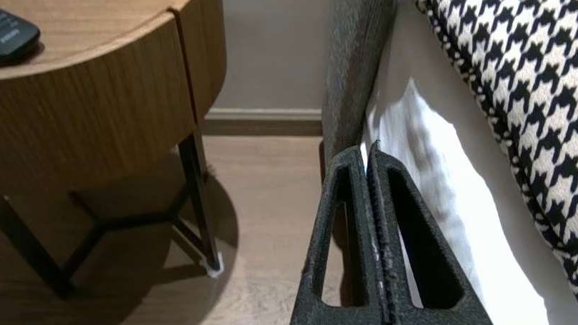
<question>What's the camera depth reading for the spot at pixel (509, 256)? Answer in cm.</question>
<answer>31.1</answer>
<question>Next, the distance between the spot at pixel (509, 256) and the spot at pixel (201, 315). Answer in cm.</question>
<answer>68.1</answer>
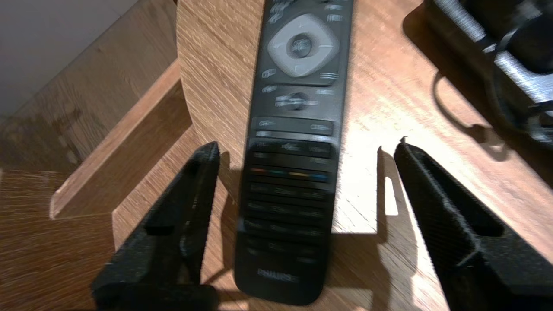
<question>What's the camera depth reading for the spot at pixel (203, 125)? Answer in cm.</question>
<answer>16.7</answer>
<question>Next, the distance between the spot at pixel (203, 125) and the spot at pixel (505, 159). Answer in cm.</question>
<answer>16.2</answer>
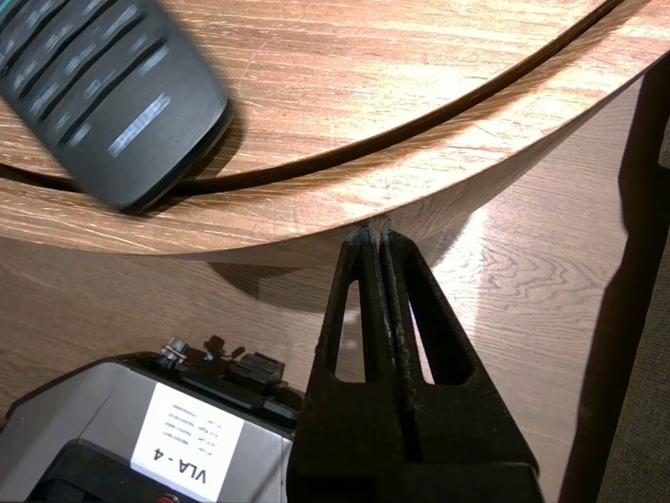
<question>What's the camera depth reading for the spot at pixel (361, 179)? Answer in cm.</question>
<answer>10.9</answer>
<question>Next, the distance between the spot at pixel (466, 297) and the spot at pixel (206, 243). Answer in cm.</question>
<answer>62.3</answer>
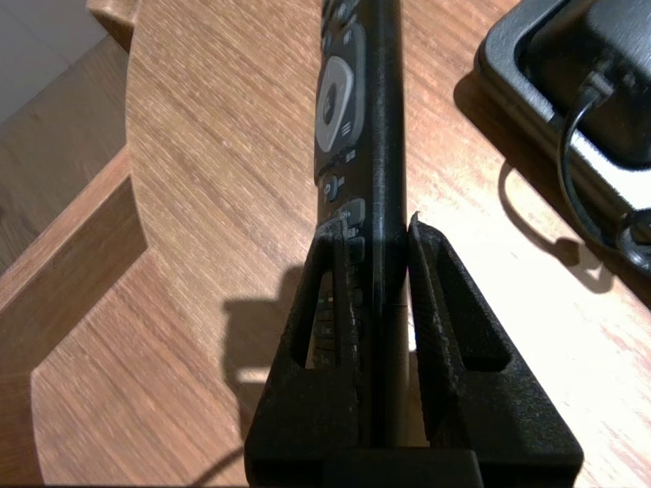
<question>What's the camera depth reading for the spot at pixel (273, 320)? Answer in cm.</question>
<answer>16.0</answer>
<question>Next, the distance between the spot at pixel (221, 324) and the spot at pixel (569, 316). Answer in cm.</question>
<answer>12.1</answer>
